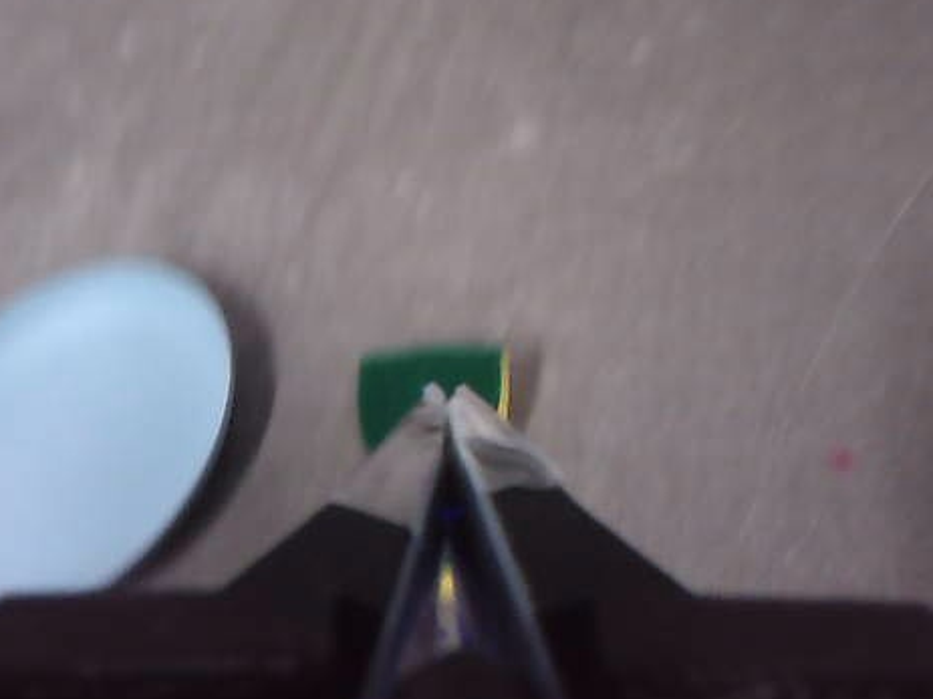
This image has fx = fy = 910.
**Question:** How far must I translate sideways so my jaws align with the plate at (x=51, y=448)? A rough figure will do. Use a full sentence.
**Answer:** For the fingers to line up with the plate at (x=51, y=448), the hand should shift 21 centimeters left.

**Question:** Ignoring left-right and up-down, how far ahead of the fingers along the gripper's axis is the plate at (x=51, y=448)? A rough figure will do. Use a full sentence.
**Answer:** The forward offset of the plate at (x=51, y=448) from the gripper's fingertips along the gripper's axis is 29 centimeters.

